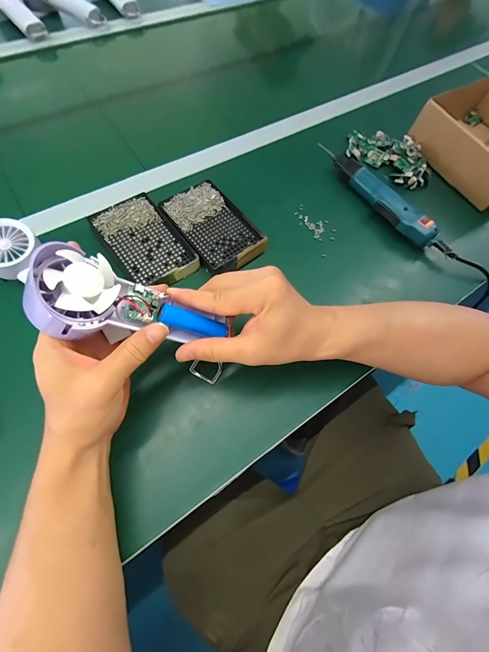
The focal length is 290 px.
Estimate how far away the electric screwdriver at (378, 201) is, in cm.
45.8
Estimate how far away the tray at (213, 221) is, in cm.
40.3
